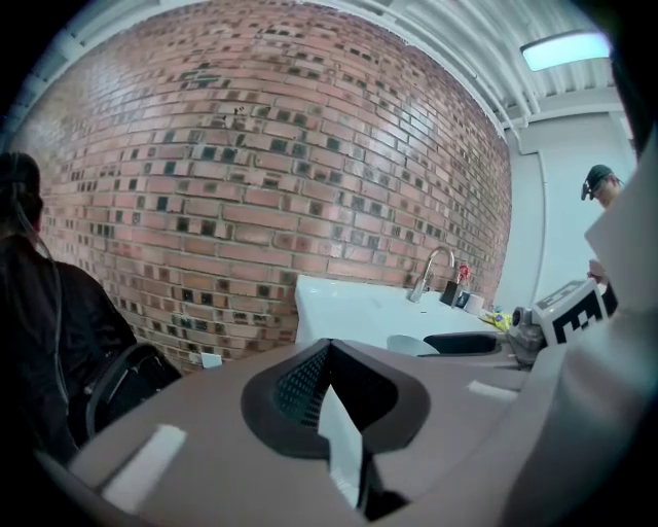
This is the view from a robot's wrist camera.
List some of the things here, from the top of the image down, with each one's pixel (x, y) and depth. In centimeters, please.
black container: [452, 291]; 65.3 cm
silver faucet: [414, 295]; 60.7 cm

